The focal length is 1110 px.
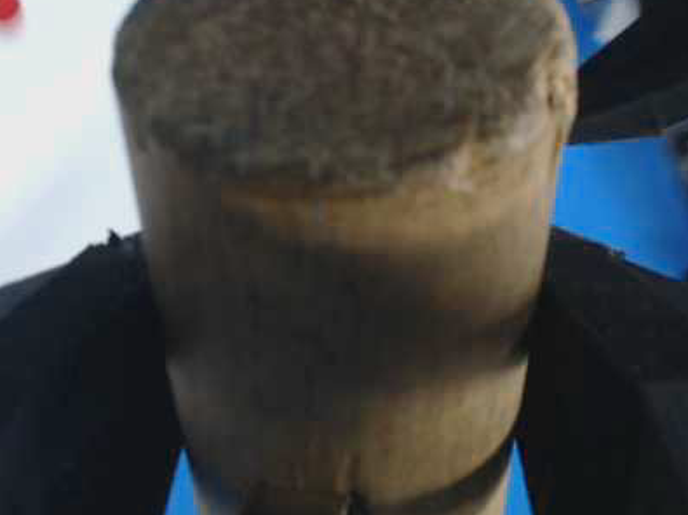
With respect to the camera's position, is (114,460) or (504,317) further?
(114,460)

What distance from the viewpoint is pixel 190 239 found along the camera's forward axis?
0.088 m

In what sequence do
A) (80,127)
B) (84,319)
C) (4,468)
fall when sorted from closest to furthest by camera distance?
1. (4,468)
2. (84,319)
3. (80,127)

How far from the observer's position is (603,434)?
0.339 feet

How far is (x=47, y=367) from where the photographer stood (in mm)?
98

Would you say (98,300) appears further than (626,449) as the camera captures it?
Yes

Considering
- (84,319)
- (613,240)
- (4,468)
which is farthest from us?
(613,240)

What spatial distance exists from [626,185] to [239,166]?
669mm

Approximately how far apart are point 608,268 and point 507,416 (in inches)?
0.89

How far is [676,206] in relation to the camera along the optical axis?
0.778 m

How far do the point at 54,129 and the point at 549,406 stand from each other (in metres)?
0.276

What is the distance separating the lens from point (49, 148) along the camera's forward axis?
0.364 metres

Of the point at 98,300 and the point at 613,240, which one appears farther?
the point at 613,240

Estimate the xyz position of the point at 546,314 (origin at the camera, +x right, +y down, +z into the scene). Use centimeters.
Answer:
(2.2, 0.6, 12.2)

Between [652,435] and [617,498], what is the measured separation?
0.013 metres

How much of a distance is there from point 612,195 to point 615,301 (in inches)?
23.81

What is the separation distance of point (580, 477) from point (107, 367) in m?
0.049

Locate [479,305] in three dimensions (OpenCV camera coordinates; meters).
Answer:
(0.011, 0.004, 0.094)

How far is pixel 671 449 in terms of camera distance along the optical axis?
0.089 metres

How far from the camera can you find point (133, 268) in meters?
0.129

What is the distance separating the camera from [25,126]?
358 mm

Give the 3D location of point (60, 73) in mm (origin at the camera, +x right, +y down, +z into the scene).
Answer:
(-96, -62, 373)

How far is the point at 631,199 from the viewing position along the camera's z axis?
0.722 m
